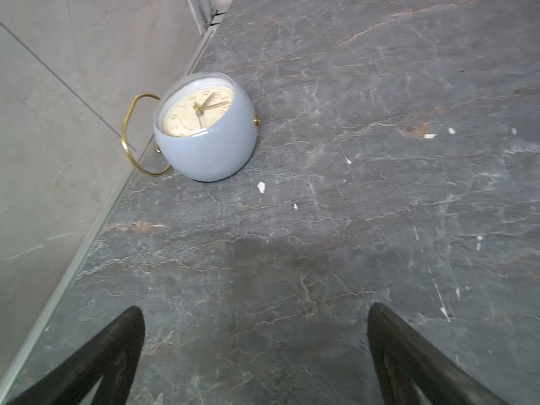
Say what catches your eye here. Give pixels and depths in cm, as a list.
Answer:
- small blue-grey clock [208,128]: 16.1 cm

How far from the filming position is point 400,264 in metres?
0.14

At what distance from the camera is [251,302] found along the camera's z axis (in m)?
0.15

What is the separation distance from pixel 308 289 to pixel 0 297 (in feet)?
0.98

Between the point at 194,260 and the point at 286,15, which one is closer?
the point at 194,260

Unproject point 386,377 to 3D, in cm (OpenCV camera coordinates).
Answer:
(4.1, 5.8, 8.7)

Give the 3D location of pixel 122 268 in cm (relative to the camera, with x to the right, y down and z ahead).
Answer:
(-12.6, 5.2, 19.0)

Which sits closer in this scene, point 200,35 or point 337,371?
point 337,371

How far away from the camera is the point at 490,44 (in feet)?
0.65

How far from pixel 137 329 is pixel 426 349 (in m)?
0.10

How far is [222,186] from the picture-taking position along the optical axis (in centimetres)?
20.1

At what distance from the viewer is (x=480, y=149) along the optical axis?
0.531ft

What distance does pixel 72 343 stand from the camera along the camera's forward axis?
0.17m

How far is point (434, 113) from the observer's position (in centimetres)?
18.2

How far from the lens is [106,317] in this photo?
17.4 centimetres

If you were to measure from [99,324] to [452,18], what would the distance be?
0.40 m

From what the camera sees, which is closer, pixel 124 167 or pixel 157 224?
pixel 157 224

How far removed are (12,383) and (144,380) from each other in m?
0.12
